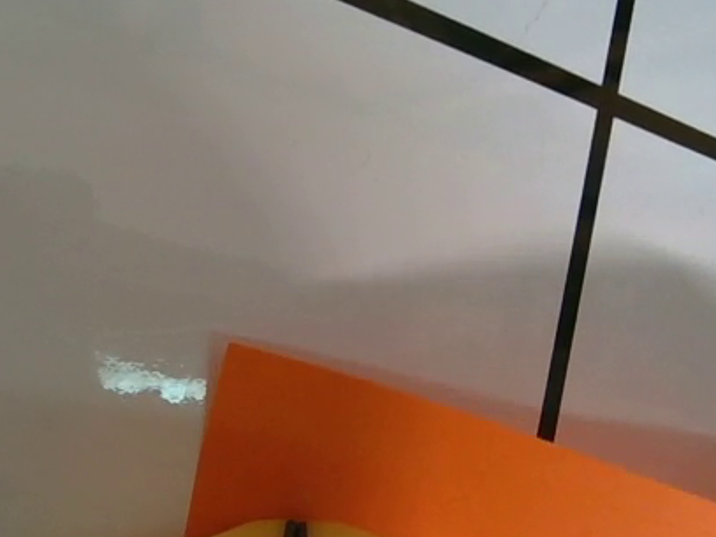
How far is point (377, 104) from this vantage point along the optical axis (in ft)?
0.322

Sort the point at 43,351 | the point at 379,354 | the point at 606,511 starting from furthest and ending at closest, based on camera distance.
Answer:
the point at 606,511 → the point at 379,354 → the point at 43,351

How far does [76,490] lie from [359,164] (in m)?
0.056

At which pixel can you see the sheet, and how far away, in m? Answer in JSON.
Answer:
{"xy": [519, 523], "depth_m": 0.114}

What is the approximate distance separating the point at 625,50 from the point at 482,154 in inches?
1.38

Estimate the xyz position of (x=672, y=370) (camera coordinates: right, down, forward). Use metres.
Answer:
(0.056, 0.019, 0.131)

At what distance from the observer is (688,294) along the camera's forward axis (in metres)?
0.132

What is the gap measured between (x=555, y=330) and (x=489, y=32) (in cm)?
4.7

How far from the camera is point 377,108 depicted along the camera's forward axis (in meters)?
0.098

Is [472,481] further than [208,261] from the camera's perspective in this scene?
Yes

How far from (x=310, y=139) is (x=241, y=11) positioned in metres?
0.018

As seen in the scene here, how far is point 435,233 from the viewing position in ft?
0.340

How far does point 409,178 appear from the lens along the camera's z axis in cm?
10.1

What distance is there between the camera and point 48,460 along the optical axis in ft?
0.253

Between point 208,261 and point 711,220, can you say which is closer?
point 208,261

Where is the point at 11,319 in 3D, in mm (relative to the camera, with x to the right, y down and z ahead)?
(-39, 6, 75)

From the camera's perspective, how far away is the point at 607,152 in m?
0.121

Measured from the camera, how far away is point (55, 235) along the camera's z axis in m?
0.077
